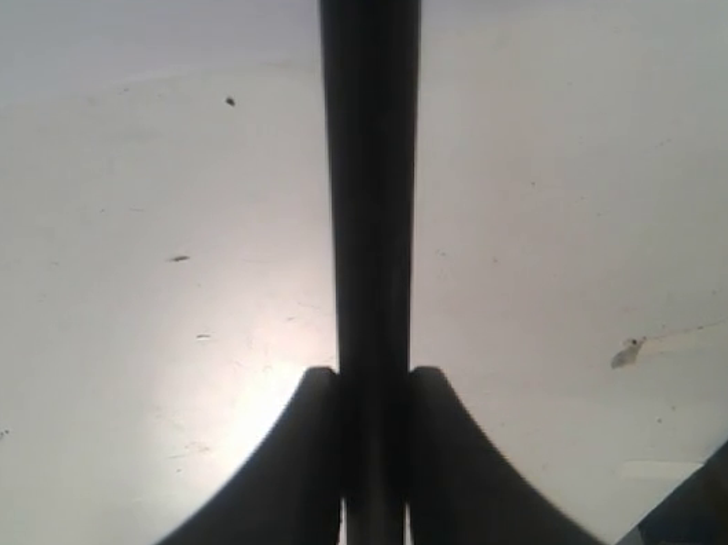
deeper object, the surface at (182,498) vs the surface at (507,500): surface at (182,498)
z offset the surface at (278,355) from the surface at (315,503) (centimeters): 14.9
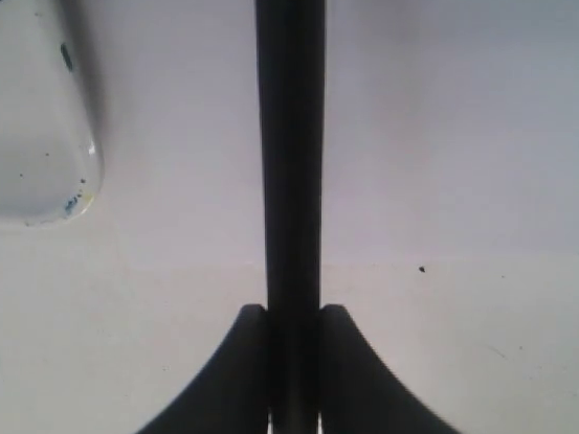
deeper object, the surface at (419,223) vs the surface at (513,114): surface at (419,223)
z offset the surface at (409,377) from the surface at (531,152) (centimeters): 5.6
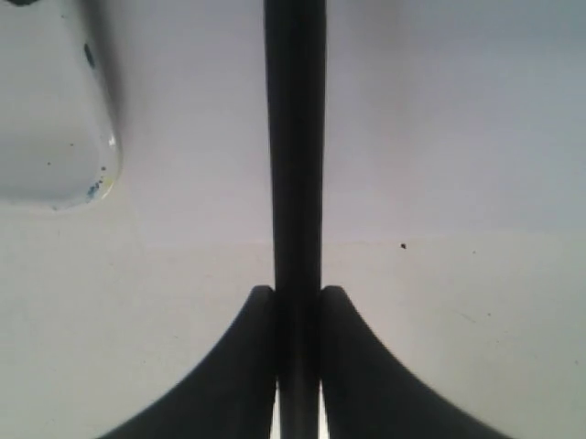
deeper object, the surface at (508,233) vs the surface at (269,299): surface at (508,233)
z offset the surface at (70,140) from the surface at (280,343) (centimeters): 5.0
